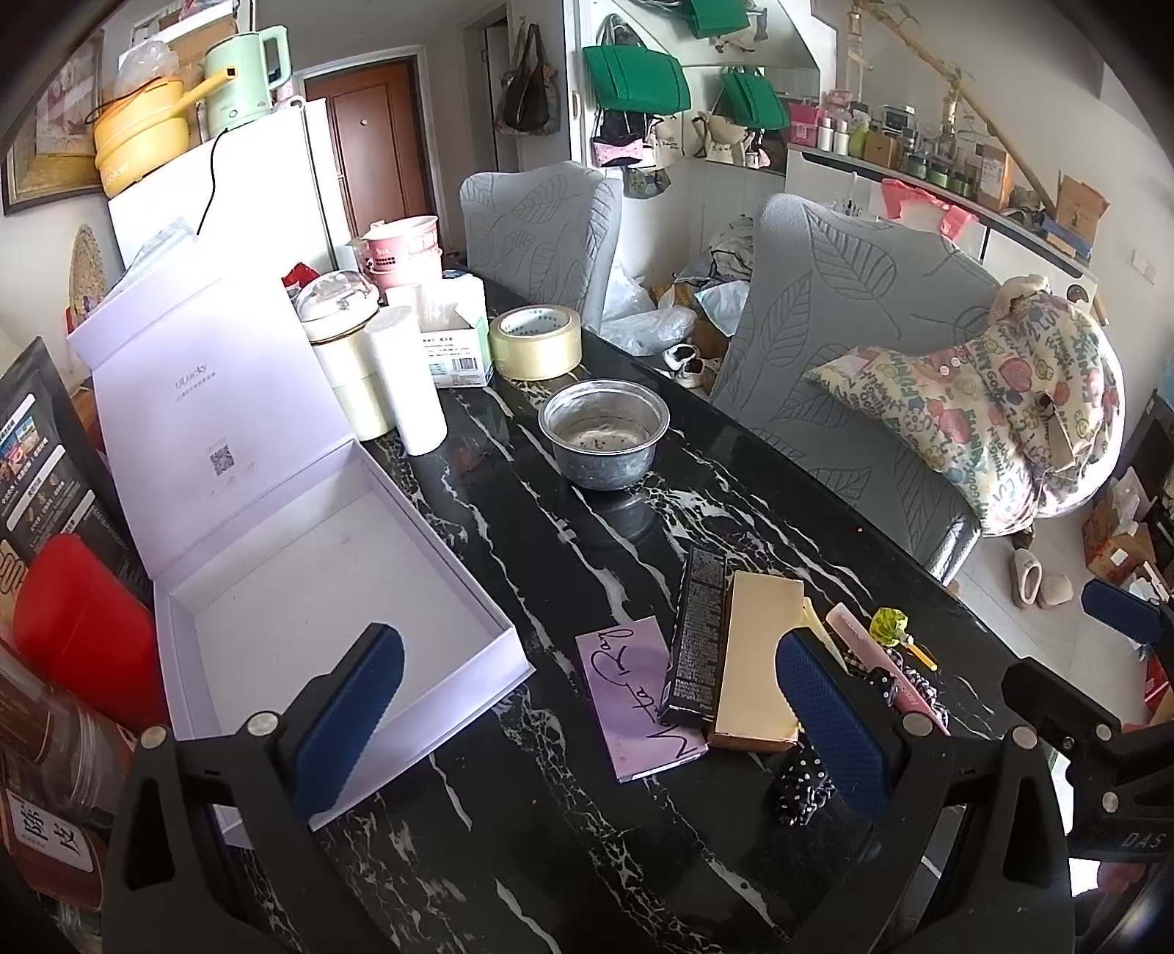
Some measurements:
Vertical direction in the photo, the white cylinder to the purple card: down.
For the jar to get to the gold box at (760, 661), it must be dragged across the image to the right.
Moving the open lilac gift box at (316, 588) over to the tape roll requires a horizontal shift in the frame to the right.
